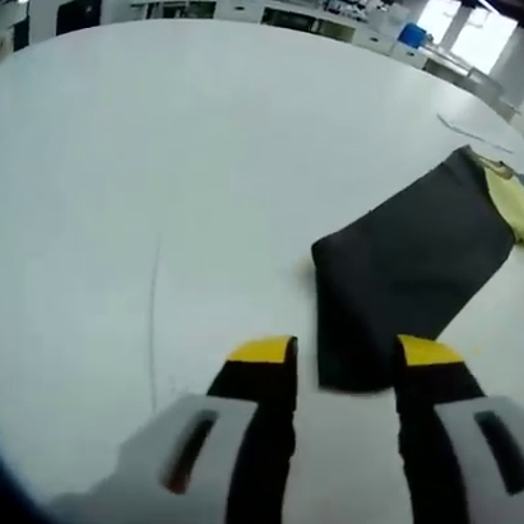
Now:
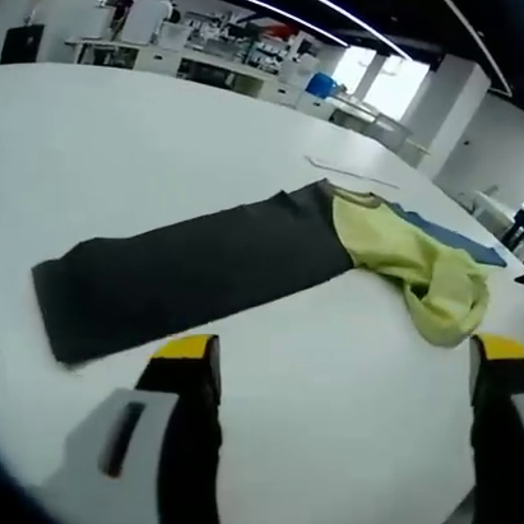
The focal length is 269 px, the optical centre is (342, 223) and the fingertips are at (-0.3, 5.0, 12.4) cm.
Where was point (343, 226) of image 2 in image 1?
[499, 199]
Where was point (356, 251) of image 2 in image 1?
[517, 228]
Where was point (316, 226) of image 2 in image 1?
[478, 199]
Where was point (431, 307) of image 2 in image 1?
out of view
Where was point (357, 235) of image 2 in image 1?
[511, 209]
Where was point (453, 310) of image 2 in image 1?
out of view
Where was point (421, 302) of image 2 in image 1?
out of view
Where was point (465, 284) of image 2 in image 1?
out of view
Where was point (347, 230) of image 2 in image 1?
[503, 204]
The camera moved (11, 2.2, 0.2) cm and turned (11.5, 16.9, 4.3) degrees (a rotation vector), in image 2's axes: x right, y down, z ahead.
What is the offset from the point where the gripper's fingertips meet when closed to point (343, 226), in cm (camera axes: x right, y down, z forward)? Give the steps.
In image 1: (499, 199)
Lens distortion: too large to triangulate
Depth by eye ~ 37.9 cm
Right of the camera = (x - centre x) * depth / focal length = (343 - 342) * 37.9 / 269 = 0.1 cm
Down from the camera = (y - centre y) * depth / focal length = (226 - 223) * 37.9 / 269 = 0.4 cm
From the fingertips = (right, down, depth) - fingertips = (0.1, 0.4, 37.9) - (-0.3, 5.0, 12.4) = (0.4, -4.6, 25.5) cm
Between the fingers? no
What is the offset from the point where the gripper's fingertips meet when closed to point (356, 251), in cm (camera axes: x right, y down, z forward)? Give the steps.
In image 1: (517, 228)
Lens distortion: too large to triangulate
Depth by eye ~ 32.8 cm
Right of the camera = (x - centre x) * depth / focal length = (356 - 342) * 32.8 / 269 = 1.7 cm
Down from the camera = (y - centre y) * depth / focal length = (251 - 223) * 32.8 / 269 = 3.4 cm
From the fingertips = (right, down, depth) - fingertips = (1.7, 3.4, 32.8) - (-0.3, 5.0, 12.4) = (2.0, -1.6, 20.4) cm
Between the fingers? no
